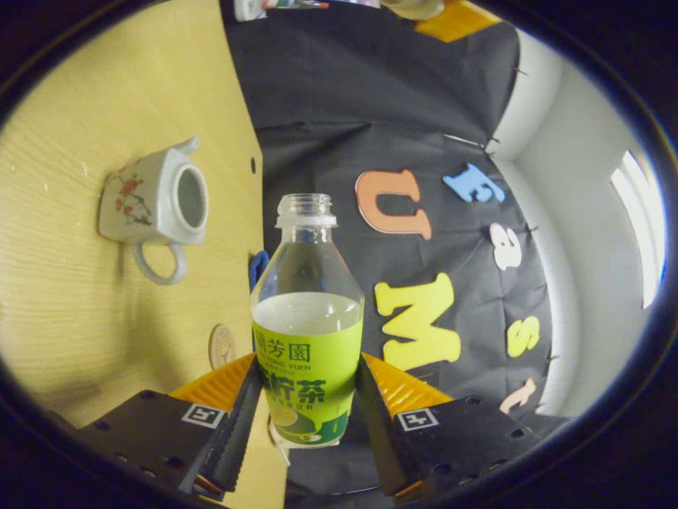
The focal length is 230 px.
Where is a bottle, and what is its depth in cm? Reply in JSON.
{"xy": [307, 297], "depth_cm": 10.3}
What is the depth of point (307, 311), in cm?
10.1
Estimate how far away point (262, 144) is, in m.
0.870
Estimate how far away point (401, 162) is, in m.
0.923
